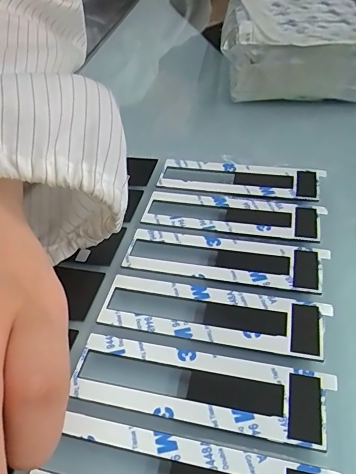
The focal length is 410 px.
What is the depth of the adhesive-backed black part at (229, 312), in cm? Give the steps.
Endpoints: (106, 299), (323, 333)
Real size ≈ 8.8 cm
Size in pixels = √((323 - 106)² + (333 - 299)²) = 220 px
Distance from the camera = focal length · real size / size in pixels = 410 · 8.8 / 220 = 16.4 cm
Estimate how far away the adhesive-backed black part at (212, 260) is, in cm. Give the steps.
Endpoints: (128, 248), (321, 272)
Real size ≈ 8.8 cm
Size in pixels = √((321 - 128)² + (272 - 248)²) = 194 px
Distance from the camera = focal length · real size / size in pixels = 410 · 8.8 / 194 = 18.6 cm
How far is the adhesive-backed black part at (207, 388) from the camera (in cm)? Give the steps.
Endpoints: (74, 370), (324, 413)
Real size ≈ 8.8 cm
Size in pixels = √((324 - 74)² + (413 - 370)²) = 254 px
Distance from the camera = focal length · real size / size in pixels = 410 · 8.8 / 254 = 14.2 cm
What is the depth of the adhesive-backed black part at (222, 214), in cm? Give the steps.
Endpoints: (147, 205), (319, 224)
Real size ≈ 8.8 cm
Size in pixels = √((319 - 147)² + (224 - 205)²) = 173 px
Distance from the camera = focal length · real size / size in pixels = 410 · 8.8 / 173 = 20.9 cm
